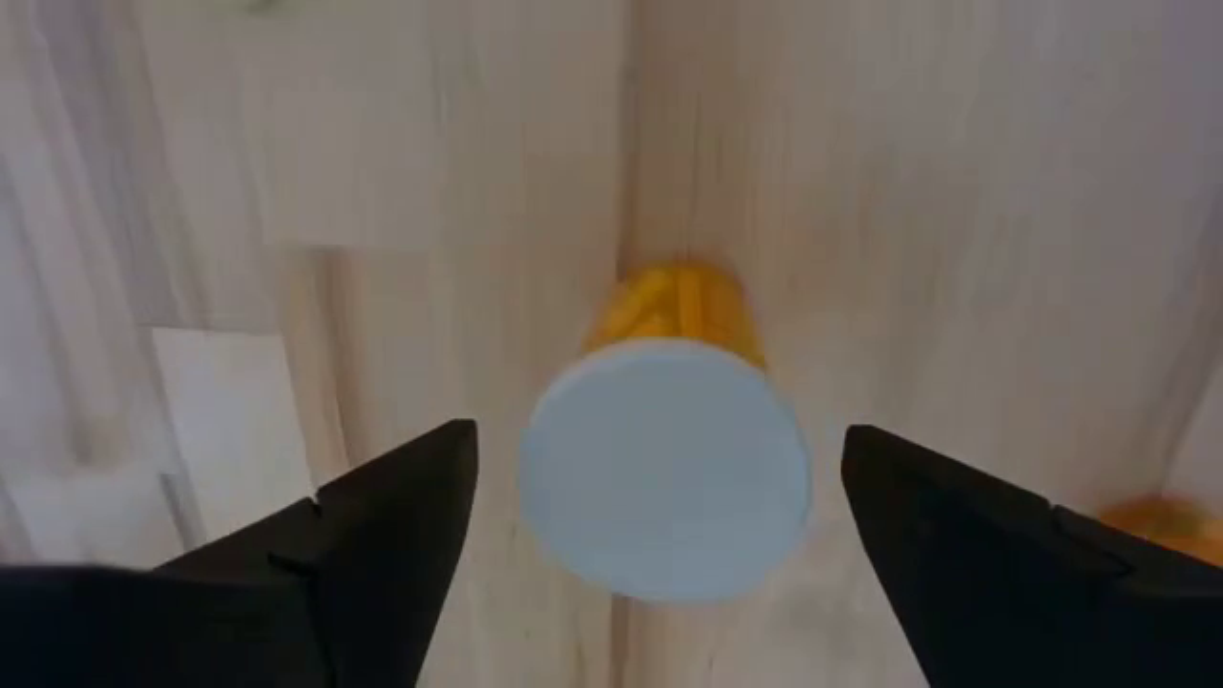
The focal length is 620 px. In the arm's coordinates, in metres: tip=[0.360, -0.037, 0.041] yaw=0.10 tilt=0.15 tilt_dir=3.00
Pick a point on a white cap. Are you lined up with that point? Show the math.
White cap: pixel (664, 478)
Spot straight below the gripper: (673, 459)
Offset right in the picture ≈ 0.001 m
Offset up in the picture ≈ 0.017 m (as if seen from straight overhead; perspective puts the point's pixel below the landing spot)
Picture right, in the arm's axes = (cos(yaw), sin(yaw)) = (cos(0.10), sin(0.10)) = (0.995, 0.100)
Picture up, in the arm's axes = (-sin(yaw), cos(yaw)) = (-0.100, 0.995)
Move = offset right · picture right + offset up · picture up = 0.001 · (0.995, 0.100) + 0.017 · (-0.100, 0.995) = (-0.001, 0.017) m
Target = tip + move = (0.360, -0.037) + (-0.001, 0.017) = (0.359, -0.020) m
Length of the move = √((-0.001)² + 0.017²) = 0.017 m
Lined up (within 0.02 m)? 0.017 < 0.02, so yes
